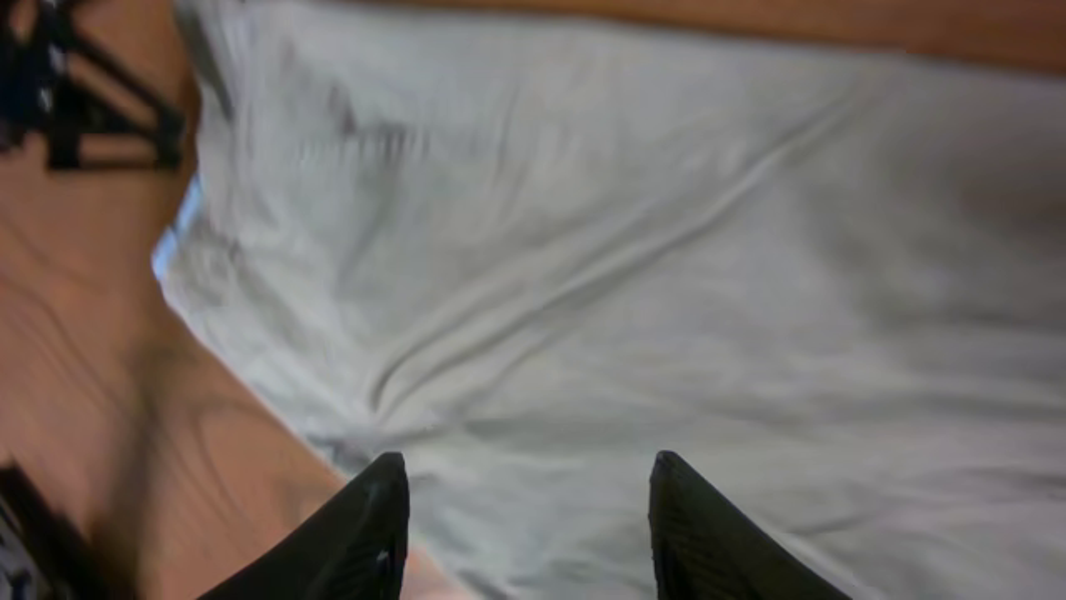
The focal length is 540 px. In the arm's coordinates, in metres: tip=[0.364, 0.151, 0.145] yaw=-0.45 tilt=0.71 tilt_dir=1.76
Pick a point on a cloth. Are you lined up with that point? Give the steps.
Cloth: at (578, 244)
Where the gripper would land if lowered straight down: (692, 418)
Gap right in the image ≈ -0.051 m
Gap up in the image ≈ 0.081 m
Image right, in the arm's axes = (cos(yaw), sin(yaw)) = (cos(-0.45), sin(-0.45)) = (0.900, -0.435)
Image up, in the arm's axes = (-sin(yaw), cos(yaw)) = (0.435, 0.900)
Move = gap right × image right + gap up × image up = -0.051 × (0.900, -0.435) + 0.081 × (0.435, 0.900) = (-0.011, 0.095) m
Goal = tip + move = (0.364, 0.151) + (-0.011, 0.095) = (0.353, 0.246) m
Length of the move = √((-0.011)² + 0.095²) = 0.096 m
Lined up (within 0.02 m)? 0.096 ≥ 0.02, so no
